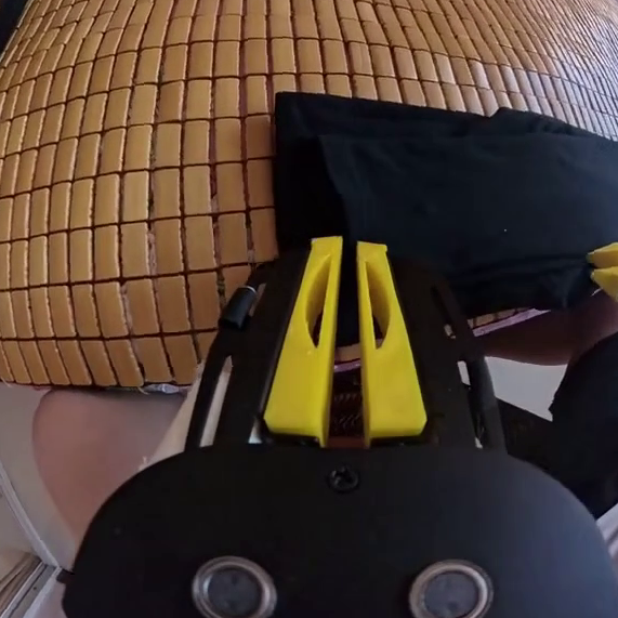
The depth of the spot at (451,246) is 8.4 inches.
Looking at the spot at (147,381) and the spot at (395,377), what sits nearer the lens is the spot at (395,377).
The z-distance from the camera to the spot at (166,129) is 8.3 inches.
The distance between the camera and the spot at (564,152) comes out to 8.5 inches.
